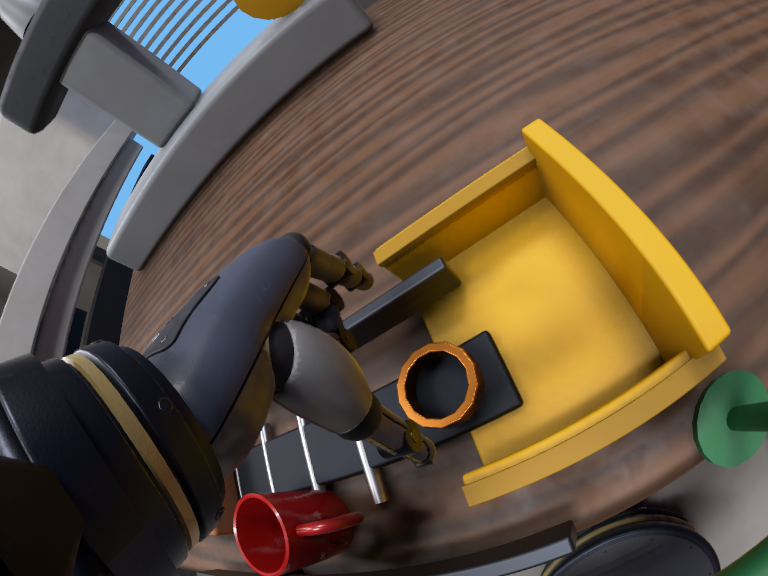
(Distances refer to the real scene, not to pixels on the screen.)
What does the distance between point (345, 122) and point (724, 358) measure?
60.6cm

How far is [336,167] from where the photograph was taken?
49.4 cm

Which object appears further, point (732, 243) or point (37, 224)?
point (37, 224)

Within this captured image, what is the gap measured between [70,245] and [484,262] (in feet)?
6.908

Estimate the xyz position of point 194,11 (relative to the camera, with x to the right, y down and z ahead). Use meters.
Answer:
(-2.242, -3.271, 2.444)

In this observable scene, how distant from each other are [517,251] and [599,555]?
0.793m

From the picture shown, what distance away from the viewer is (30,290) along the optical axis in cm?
87.8

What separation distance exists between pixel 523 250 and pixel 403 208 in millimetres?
160

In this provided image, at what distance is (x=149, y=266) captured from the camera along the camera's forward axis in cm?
100.6

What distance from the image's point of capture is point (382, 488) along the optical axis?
255 millimetres

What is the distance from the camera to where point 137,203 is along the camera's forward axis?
83.0 centimetres

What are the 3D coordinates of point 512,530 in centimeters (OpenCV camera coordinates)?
(10.0, 18.8, 19.3)

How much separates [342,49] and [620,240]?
2.762ft

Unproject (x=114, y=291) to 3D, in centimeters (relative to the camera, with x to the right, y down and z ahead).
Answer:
(-154.2, 2.0, 144.3)

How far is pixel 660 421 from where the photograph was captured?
6.48 inches

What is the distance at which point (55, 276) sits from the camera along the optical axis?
106.9 cm

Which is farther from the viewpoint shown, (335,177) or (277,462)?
(335,177)

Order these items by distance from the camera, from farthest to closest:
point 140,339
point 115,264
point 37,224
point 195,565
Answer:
1. point 37,224
2. point 115,264
3. point 140,339
4. point 195,565

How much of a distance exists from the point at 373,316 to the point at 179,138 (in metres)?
0.859

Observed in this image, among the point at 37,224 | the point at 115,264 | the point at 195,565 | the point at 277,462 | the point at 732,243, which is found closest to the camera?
the point at 732,243

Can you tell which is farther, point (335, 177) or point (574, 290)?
point (335, 177)

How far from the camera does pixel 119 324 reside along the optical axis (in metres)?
1.386

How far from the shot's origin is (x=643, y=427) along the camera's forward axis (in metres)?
0.171
